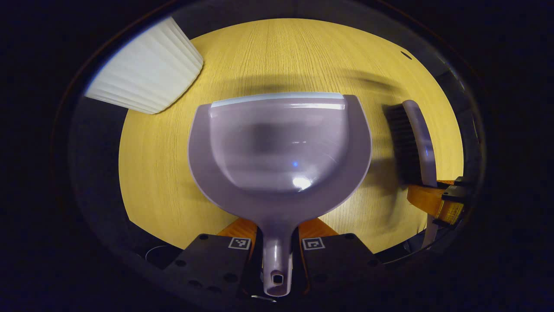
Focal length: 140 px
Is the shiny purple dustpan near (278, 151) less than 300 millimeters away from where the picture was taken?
Yes.
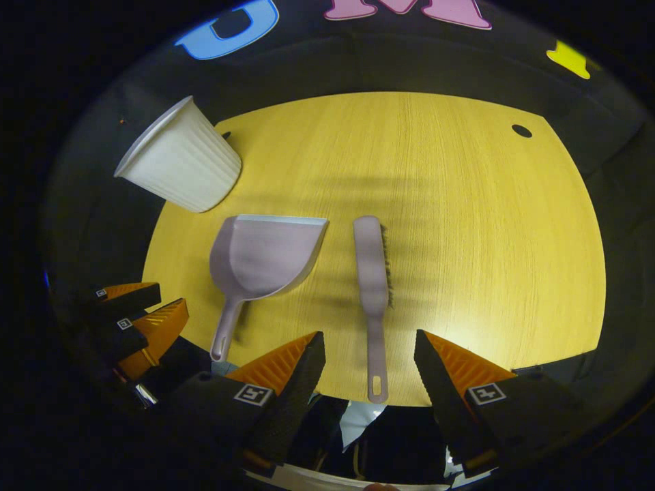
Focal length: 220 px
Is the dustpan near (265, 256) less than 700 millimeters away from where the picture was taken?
Yes.
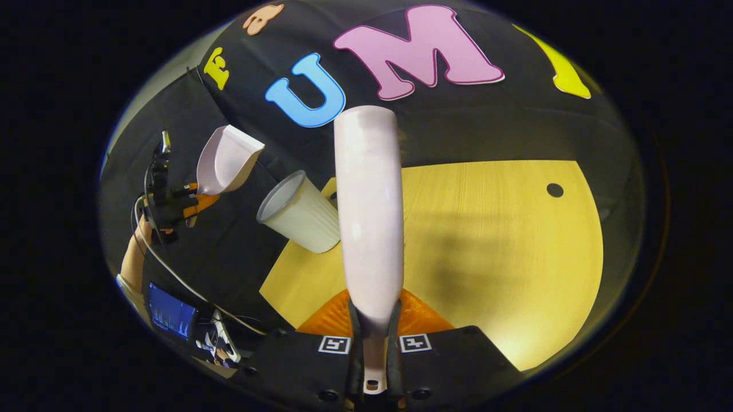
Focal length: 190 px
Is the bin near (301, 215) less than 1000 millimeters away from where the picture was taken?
Yes.
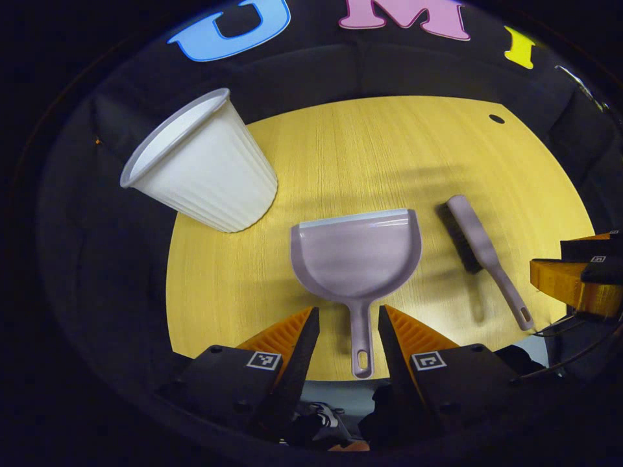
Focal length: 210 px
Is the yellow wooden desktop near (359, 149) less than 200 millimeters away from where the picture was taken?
No.
